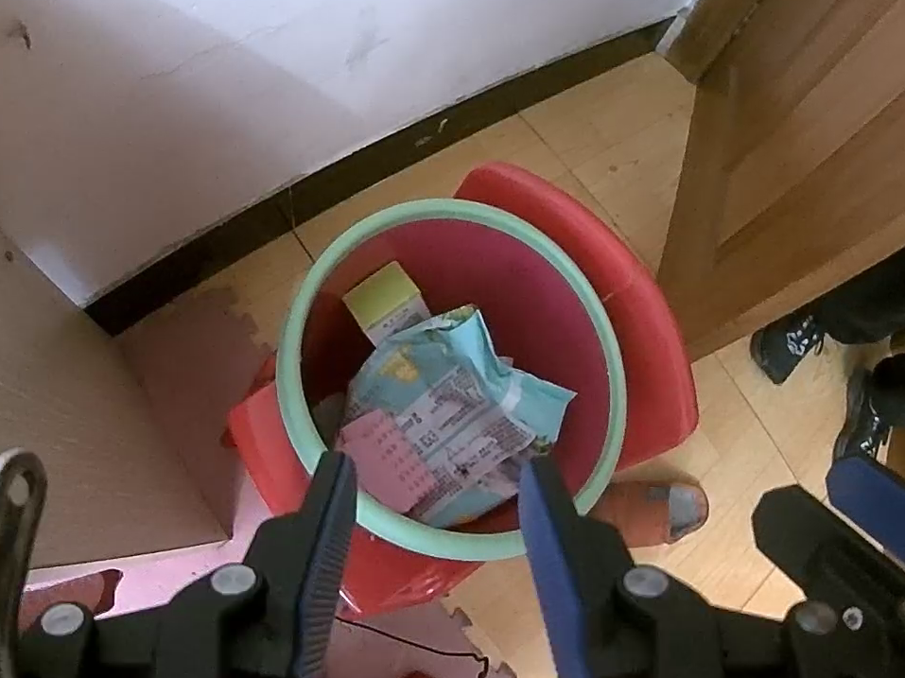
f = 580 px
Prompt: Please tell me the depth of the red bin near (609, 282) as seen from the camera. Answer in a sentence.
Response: In this image, the depth of the red bin near (609, 282) is roughly 42.5 centimetres.

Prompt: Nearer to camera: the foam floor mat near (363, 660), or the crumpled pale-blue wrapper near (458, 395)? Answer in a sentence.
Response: The nearer to the camera, of the foam floor mat near (363, 660) and the crumpled pale-blue wrapper near (458, 395), is the crumpled pale-blue wrapper.

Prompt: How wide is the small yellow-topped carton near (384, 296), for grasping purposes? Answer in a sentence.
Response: Width-wise, the small yellow-topped carton near (384, 296) comes in at 5.1 centimetres.

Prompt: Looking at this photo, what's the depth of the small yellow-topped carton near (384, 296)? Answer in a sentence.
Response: Looking through the camera, the small yellow-topped carton near (384, 296) is about 42.1 centimetres away.

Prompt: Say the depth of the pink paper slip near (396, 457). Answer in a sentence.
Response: The z-distance from the camera to the pink paper slip near (396, 457) is 42.2 centimetres.

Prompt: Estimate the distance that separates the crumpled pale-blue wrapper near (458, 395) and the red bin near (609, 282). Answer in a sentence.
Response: Between the crumpled pale-blue wrapper near (458, 395) and the red bin near (609, 282), the distance is 14.3 centimetres.

